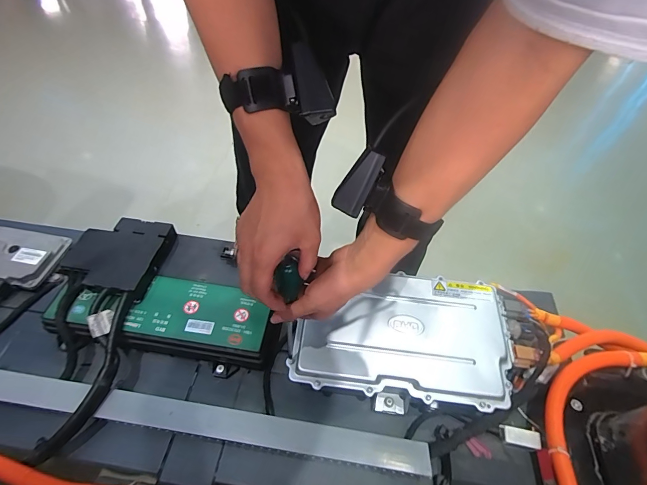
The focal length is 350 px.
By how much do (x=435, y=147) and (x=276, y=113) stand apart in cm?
14.4

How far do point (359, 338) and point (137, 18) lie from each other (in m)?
2.558

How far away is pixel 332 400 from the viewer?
1.794ft

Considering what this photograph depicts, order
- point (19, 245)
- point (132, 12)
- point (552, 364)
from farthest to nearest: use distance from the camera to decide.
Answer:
point (132, 12), point (19, 245), point (552, 364)

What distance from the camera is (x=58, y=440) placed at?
0.466m

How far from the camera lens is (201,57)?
233.0 cm

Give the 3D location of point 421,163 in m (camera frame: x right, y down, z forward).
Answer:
(0.085, -0.068, 0.303)

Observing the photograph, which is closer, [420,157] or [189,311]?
[420,157]

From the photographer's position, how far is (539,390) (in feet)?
1.815

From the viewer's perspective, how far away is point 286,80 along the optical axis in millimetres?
329

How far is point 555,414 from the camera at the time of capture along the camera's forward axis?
488 millimetres

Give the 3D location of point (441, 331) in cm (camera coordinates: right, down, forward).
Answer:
(18.2, 13.7, 54.2)

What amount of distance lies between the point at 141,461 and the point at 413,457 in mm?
379

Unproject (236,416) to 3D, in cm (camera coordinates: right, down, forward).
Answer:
(-12.5, 25.1, 50.8)

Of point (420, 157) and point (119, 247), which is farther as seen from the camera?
point (119, 247)

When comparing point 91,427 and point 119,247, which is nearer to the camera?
point 91,427

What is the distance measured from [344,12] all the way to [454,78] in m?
0.188

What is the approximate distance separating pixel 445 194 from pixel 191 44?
8.222 ft

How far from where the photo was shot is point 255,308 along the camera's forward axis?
0.573 meters

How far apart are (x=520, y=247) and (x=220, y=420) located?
124.2 cm

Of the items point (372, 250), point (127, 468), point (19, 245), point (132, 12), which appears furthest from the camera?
point (132, 12)

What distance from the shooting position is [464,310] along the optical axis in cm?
56.7

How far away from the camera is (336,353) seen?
0.516 meters
